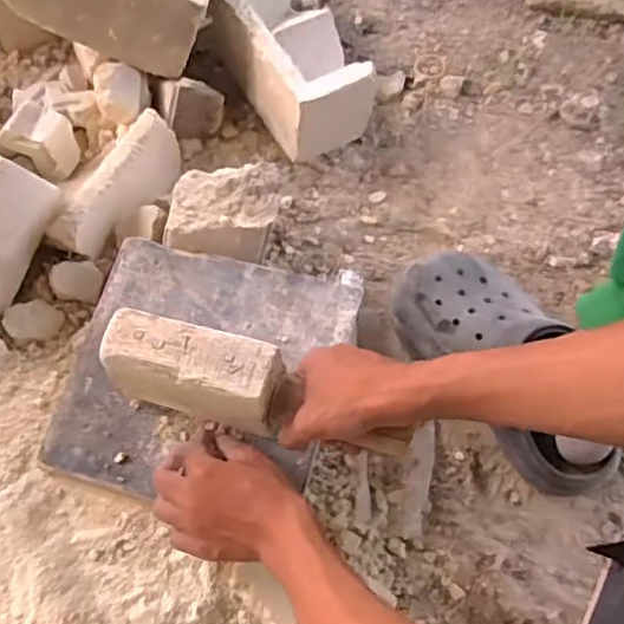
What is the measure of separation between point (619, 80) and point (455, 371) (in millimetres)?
579

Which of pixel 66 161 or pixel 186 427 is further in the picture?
pixel 66 161

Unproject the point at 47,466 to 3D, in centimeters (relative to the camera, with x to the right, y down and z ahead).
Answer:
(-24.5, 14.4, 60.1)

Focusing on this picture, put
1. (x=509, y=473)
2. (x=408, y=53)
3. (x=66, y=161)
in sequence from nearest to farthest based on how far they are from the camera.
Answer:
1. (x=509, y=473)
2. (x=66, y=161)
3. (x=408, y=53)

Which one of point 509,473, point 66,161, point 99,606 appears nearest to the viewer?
point 99,606

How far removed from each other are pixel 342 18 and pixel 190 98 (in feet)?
0.815

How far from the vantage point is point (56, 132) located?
2.484ft

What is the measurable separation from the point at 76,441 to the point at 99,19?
1.472ft

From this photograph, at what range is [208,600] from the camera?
0.552m

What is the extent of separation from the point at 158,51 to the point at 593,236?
51.3 cm

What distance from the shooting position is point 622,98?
86.2cm

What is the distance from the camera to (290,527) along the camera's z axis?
46.8 cm

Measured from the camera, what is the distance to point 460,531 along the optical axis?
64.0cm

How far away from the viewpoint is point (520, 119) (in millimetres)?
850

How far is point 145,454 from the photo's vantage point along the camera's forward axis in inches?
23.41

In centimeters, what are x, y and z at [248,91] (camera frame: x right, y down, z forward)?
(-8.1, -25.9, 85.9)

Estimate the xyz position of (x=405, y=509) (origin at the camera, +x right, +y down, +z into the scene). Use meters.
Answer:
(0.087, 0.191, 0.642)

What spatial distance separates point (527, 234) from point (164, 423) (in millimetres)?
448

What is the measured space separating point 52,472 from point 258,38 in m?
0.501

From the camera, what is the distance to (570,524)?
25.85 inches

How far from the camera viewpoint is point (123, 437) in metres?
0.602

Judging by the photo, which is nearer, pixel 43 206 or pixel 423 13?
pixel 43 206

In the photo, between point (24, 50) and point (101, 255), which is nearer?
point (101, 255)
